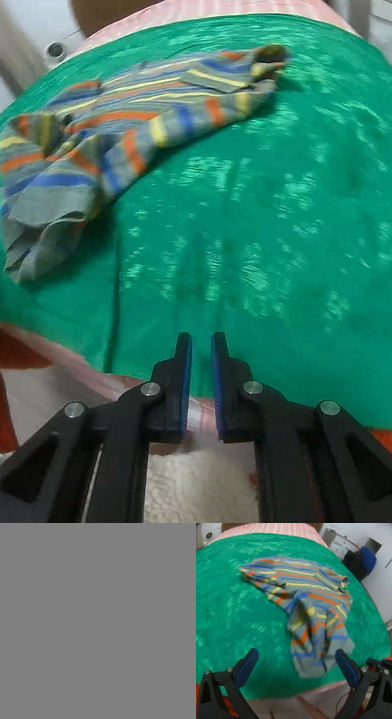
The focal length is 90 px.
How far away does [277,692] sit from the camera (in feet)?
0.512

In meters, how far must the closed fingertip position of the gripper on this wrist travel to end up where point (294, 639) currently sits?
0.058

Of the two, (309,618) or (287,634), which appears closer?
(309,618)

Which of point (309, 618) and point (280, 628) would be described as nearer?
point (309, 618)

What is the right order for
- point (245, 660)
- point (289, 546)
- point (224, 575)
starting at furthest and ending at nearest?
point (289, 546) → point (224, 575) → point (245, 660)

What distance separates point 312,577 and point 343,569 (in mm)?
337

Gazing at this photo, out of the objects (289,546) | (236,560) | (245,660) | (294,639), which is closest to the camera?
(245,660)

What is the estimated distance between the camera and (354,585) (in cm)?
43.2

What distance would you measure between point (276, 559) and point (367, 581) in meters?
2.574

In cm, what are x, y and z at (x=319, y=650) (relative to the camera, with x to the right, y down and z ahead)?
(5.0, 5.8, 17.4)

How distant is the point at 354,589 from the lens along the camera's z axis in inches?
16.22

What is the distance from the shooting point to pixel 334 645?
173mm

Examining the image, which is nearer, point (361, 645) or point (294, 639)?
point (294, 639)

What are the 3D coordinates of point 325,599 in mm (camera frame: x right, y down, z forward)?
(92, -64, 263)

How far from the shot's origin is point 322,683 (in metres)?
0.186

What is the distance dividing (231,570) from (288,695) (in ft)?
1.351

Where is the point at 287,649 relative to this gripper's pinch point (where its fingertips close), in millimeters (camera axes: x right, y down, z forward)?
(-15, 21, 66)

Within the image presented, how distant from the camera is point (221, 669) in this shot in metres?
0.137

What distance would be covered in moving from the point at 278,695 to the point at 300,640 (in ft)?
0.430

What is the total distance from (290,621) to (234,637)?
0.127 meters

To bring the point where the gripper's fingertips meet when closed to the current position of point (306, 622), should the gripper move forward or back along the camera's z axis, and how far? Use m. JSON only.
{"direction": "forward", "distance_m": 0.034}

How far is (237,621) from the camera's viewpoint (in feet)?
0.624

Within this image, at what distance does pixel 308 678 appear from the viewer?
0.182 metres

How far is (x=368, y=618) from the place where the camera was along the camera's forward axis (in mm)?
331

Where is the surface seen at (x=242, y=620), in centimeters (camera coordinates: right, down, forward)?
(-11.8, -0.2, 19.4)

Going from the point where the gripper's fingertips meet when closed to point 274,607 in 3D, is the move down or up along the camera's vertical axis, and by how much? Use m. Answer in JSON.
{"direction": "up", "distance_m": 0.072}

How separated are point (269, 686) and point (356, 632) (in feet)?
0.999
